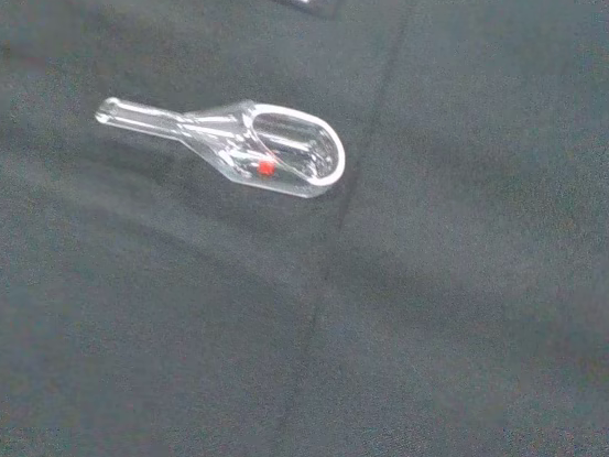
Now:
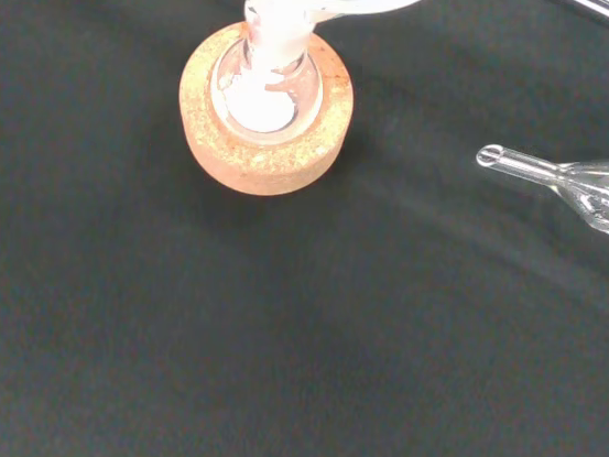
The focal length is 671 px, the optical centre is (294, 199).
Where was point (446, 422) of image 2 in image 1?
[49, 413]
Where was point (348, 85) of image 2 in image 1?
out of view
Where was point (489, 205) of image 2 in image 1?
[119, 168]
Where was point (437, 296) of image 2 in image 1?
[49, 270]
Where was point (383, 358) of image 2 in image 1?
out of view
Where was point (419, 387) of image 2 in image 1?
[15, 376]
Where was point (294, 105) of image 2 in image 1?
out of view
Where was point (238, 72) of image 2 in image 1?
out of view
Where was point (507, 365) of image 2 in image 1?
[131, 337]
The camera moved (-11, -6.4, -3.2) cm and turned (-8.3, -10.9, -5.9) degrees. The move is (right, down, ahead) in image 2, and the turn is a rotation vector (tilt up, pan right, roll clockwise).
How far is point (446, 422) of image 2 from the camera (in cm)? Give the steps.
Match in image 1: (49, 413)
Lens distortion: small
With the camera's turn undone = (49, 413) rotated by (8.3, 10.9, 5.9) degrees = (177, 284)
Parallax in x = 177 - 446 = -269 px
Pixels from centre = 177 - 294 = -117 px
Depth = (focal length × move right - pixels from centre × move ahead) / parallax = (671 × (-11) - (-117) × (-3.2)) / (-269) = (-7381 - 374.4) / (-269) = -7755.4 / (-269) = 28.8 cm
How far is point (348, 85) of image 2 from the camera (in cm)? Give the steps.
Match in image 1: out of view, so can't triangulate
Estimated depth ≈ 30.9 cm
